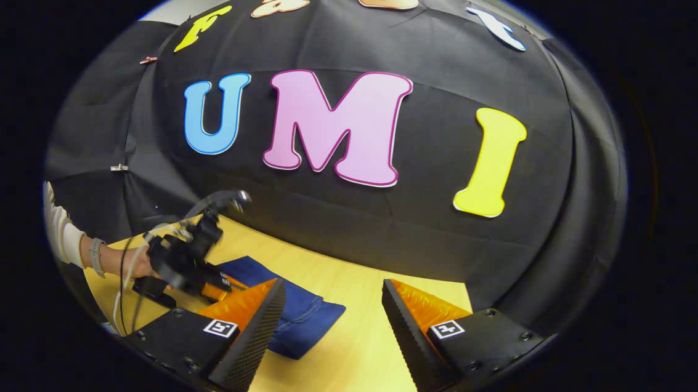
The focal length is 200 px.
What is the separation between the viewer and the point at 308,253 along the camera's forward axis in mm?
680

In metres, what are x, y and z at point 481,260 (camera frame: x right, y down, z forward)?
(0.439, 0.237, 0.508)

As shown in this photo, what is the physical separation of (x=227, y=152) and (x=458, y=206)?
71.0cm

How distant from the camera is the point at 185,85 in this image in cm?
44.6

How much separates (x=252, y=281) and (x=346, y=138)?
1.594 feet

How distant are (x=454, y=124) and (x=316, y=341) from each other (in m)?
0.622

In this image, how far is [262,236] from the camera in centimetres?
71.6

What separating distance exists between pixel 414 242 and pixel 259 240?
560 mm

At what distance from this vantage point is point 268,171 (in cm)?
53.9

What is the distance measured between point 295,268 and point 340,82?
61.8cm

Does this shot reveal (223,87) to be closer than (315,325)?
No

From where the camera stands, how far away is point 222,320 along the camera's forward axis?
7.0 centimetres

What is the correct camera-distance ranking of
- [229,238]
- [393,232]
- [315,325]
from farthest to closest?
[229,238]
[393,232]
[315,325]

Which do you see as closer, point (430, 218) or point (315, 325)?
point (315, 325)

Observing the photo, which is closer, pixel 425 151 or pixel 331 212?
pixel 425 151

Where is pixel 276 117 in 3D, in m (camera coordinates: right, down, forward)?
(-0.189, -0.237, 0.459)

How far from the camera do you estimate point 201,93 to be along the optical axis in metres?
0.449

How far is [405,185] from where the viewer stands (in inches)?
18.23

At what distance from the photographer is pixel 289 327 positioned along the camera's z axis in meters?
0.323

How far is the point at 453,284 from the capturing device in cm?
56.4

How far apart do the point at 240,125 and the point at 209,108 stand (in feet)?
0.554

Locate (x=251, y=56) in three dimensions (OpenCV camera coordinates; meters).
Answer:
(-0.291, -0.496, 0.408)

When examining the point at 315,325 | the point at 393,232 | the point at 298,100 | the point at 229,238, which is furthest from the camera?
the point at 229,238
